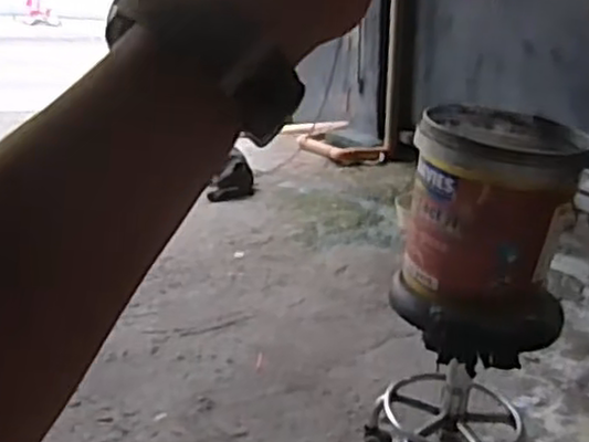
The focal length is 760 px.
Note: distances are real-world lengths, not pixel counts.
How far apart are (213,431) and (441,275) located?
2.328 feet

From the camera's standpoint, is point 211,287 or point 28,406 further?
point 211,287

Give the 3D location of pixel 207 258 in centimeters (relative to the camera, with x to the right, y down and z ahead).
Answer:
(-32.5, 13.8, 281.0)

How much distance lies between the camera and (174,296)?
2545 millimetres

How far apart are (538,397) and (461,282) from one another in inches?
29.24

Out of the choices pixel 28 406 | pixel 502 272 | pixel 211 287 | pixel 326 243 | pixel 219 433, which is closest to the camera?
pixel 28 406

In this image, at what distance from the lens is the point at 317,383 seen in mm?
2017

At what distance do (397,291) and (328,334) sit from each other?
87.0 centimetres

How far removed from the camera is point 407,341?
7.288ft

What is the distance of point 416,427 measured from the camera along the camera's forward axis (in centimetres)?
163.4

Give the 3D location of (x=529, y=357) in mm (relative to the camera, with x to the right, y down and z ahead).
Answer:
(656, 381, 2127)

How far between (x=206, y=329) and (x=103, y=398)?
1.336 ft

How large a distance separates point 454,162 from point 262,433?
2.755 feet

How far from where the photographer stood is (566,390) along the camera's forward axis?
196.2 centimetres

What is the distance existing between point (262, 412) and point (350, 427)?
0.217 metres

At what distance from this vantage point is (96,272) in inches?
10.35

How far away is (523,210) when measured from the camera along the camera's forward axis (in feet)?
4.266

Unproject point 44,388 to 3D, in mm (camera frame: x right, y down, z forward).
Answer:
(-86, 58, 260)

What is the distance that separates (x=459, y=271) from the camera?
1.358 meters

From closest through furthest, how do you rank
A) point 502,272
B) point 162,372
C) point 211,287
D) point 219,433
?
1. point 502,272
2. point 219,433
3. point 162,372
4. point 211,287

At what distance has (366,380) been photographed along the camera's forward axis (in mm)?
2045

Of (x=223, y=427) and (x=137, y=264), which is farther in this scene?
(x=223, y=427)

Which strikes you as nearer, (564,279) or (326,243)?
(564,279)
